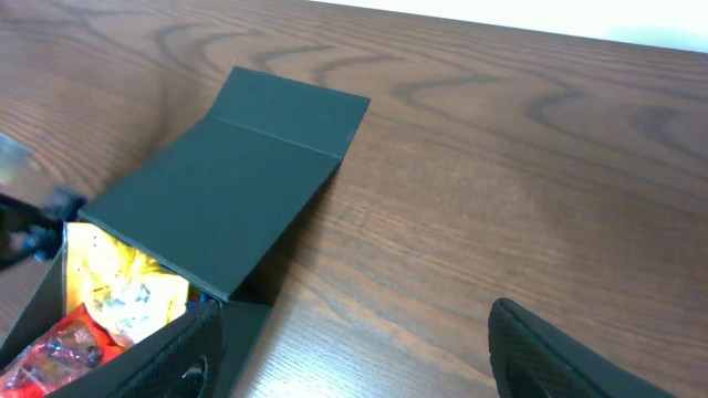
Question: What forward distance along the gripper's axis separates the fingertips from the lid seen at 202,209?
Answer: Still 23.9 cm.

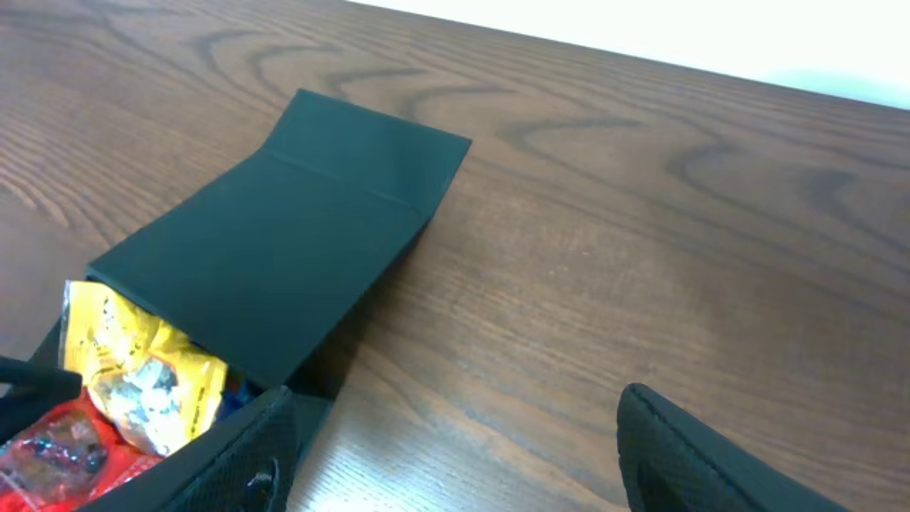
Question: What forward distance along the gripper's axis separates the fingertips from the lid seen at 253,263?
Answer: Still 24.4 cm.

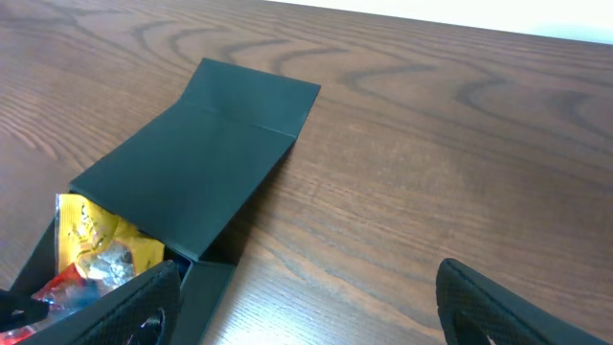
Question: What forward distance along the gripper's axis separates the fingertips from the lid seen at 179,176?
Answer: Still 24.6 cm.

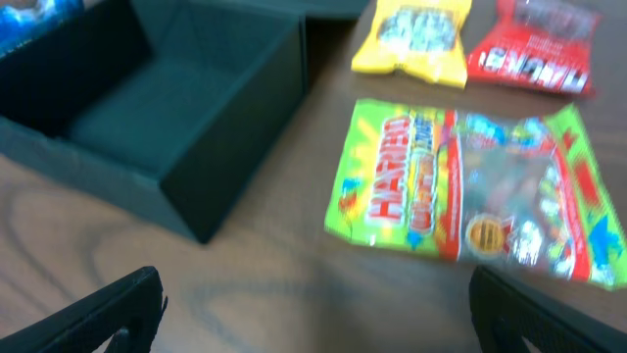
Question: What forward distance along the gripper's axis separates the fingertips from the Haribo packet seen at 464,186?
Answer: Still 12.8 cm.

